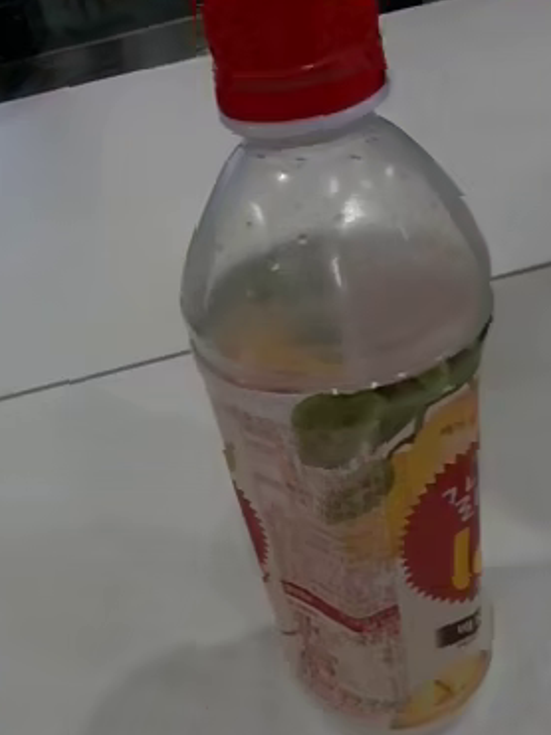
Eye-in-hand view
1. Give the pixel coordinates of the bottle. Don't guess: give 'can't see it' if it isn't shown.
(x=345, y=409)
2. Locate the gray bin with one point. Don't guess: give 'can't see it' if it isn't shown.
can't see it
